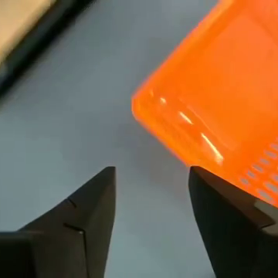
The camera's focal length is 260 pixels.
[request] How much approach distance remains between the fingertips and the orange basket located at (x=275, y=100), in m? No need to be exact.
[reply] The orange basket located at (x=275, y=100) is 0.09 m ahead.
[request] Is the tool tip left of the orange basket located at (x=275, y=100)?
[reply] Yep
